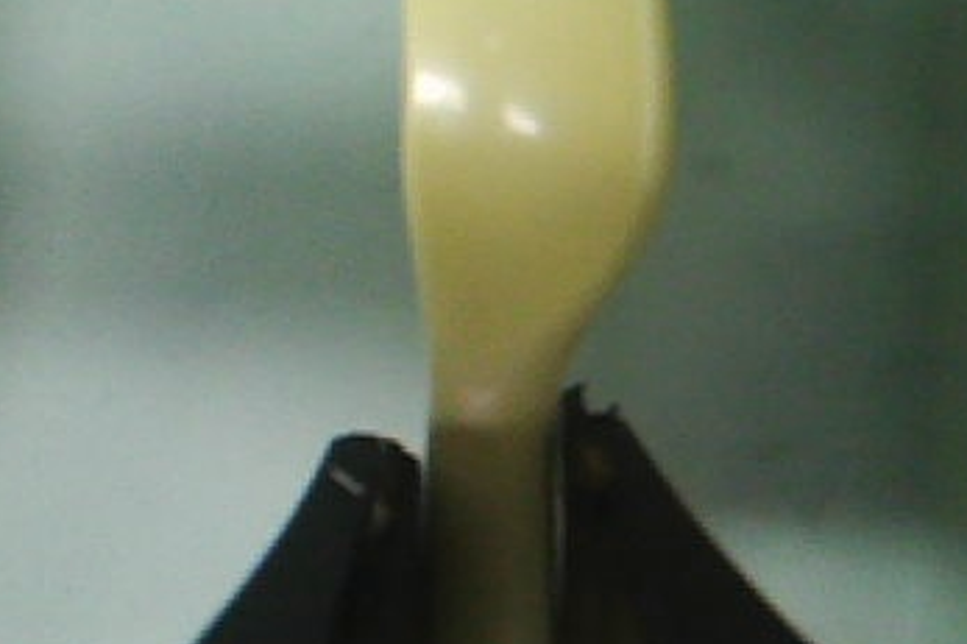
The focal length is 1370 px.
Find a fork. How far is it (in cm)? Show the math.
Position in the image: (539, 40)
Endpoints: (409, 244), (638, 246)
Apparent size = √((638 − 409)² + (246 − 244)²) = 229 px
Real size ≈ 1.8 cm
Distance = focal length × real size ÷ apparent size = 1370 × 1.8 ÷ 229 = 10.8 cm
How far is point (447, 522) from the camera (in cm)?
10.7
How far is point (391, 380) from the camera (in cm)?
15.6
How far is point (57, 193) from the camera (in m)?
0.155
